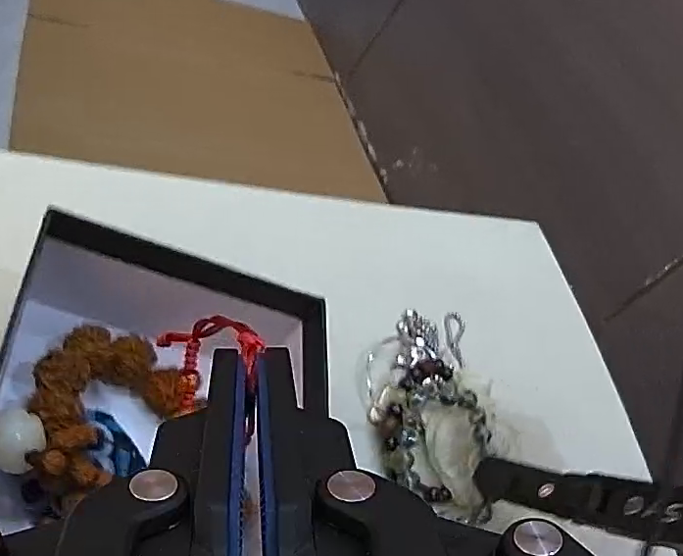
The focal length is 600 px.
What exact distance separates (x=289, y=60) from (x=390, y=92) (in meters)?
0.259

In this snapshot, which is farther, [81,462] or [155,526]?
[81,462]

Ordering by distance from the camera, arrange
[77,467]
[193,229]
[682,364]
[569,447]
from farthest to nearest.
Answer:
[682,364], [569,447], [193,229], [77,467]

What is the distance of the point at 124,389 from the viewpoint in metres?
0.213

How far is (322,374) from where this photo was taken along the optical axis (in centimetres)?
20.7

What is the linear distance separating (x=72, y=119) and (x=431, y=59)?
635 mm

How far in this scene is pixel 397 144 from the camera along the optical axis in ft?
3.664

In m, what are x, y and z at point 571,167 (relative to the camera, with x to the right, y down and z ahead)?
(0.332, -0.148, 0.810)

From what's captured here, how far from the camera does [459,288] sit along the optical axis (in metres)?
0.363

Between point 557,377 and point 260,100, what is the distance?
2.907 feet

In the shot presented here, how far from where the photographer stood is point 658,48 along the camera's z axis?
2.246ft

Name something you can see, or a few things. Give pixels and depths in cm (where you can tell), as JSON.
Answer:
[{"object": "red cord bracelet", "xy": [205, 329]}, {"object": "white bead", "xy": [15, 441], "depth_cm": 14.5}, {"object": "open black box", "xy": [183, 259], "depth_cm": 19.7}]

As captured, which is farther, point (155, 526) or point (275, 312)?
point (275, 312)

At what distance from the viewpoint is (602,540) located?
12.18 inches

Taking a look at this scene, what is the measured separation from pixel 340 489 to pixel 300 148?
3.413ft

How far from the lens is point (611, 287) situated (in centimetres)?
75.6

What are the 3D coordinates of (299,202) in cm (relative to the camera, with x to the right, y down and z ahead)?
(-2.3, -4.1, 32.8)

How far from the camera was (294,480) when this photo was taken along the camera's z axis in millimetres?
86
